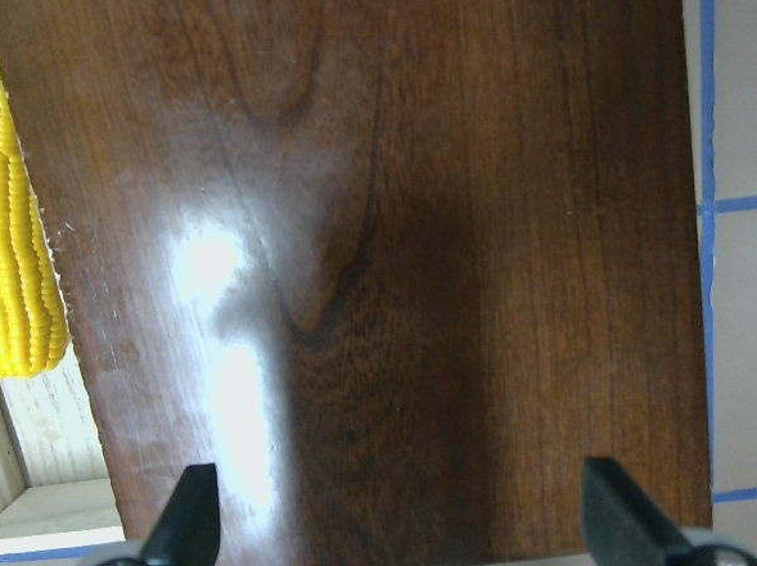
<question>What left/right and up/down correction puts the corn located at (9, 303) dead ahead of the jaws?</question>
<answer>Left by 7.2 inches; up by 0.8 inches</answer>
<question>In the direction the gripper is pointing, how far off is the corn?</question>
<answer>5.4 inches</answer>
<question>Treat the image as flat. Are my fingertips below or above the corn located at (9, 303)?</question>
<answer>Below</answer>
